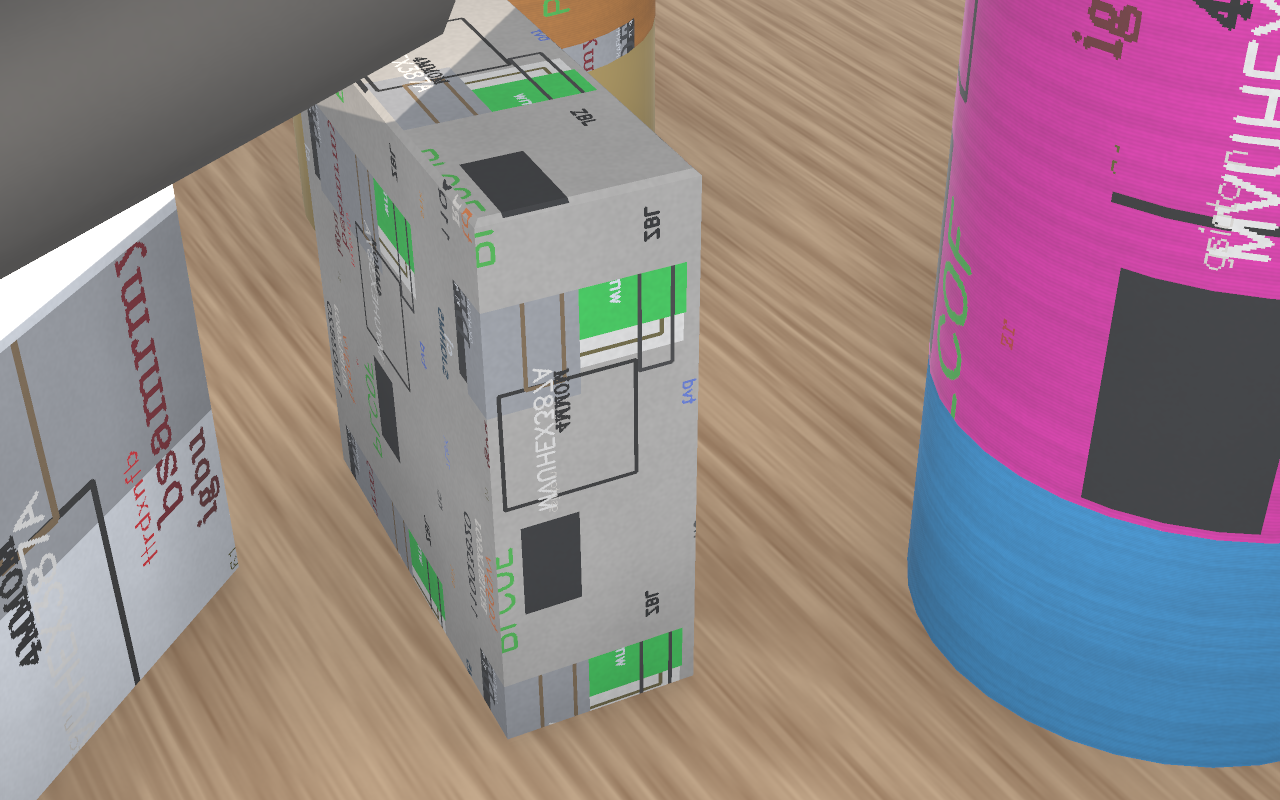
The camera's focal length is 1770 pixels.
est. distance point column 101, row 283 to the box located at column 518, row 357: 0.058 m
z offset point column 870, row 387 from point column 1091, row 496: 0.095 m
Euclidean point column 146, row 720–point column 1091, row 496: 0.135 m
the box located at column 518, row 357 observed depth: 0.215 m
range to point column 1015, row 109: 0.212 m
